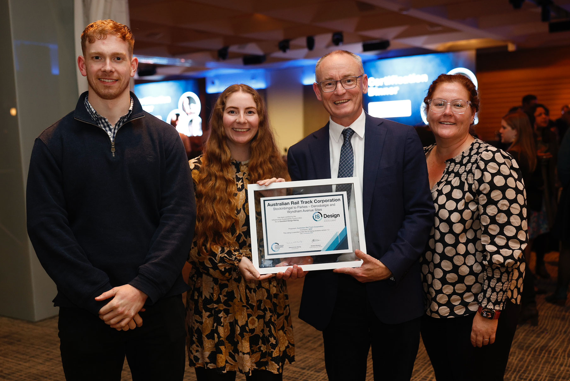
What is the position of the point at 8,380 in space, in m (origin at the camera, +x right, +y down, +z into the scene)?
(-1.89, 1.29, 3.35)

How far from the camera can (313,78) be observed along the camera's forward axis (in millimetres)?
12438

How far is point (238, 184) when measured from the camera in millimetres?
2172

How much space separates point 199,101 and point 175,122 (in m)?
1.26

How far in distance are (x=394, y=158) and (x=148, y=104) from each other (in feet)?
33.9

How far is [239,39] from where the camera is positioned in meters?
9.59

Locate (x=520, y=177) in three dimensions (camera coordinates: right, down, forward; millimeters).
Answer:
(940, -50, 2021)

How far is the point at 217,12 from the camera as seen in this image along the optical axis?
297 inches

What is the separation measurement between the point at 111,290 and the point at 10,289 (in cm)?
344

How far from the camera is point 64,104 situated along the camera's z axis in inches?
176

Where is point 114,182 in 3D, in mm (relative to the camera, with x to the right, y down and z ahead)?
(-610, -28, 1783)

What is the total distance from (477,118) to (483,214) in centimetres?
49

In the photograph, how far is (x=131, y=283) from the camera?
5.76 ft

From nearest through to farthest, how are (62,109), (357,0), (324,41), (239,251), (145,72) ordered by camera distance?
(239,251)
(62,109)
(357,0)
(324,41)
(145,72)

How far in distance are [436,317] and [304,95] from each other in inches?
453

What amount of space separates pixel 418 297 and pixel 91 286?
1267mm

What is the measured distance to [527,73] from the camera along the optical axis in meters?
11.6

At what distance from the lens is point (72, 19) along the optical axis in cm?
452

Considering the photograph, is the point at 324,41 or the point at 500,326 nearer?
the point at 500,326

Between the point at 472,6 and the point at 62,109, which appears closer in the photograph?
the point at 62,109

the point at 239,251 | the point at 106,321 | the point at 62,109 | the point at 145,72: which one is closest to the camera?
the point at 106,321

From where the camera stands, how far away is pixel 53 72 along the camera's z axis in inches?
173
